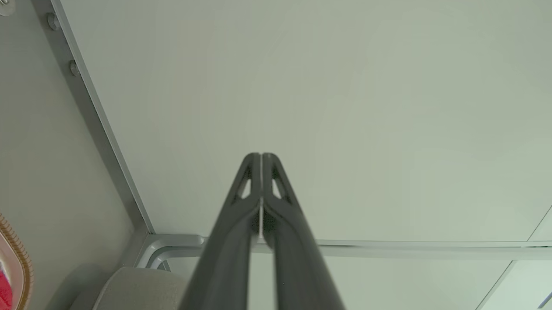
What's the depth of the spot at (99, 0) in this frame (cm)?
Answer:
49.4 cm from the camera.
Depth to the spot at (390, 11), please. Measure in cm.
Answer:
Estimated at 49.2 cm.
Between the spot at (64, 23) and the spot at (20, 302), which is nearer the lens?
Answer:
Should be the spot at (20, 302).
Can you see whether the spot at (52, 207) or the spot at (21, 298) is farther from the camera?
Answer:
It would be the spot at (52, 207).
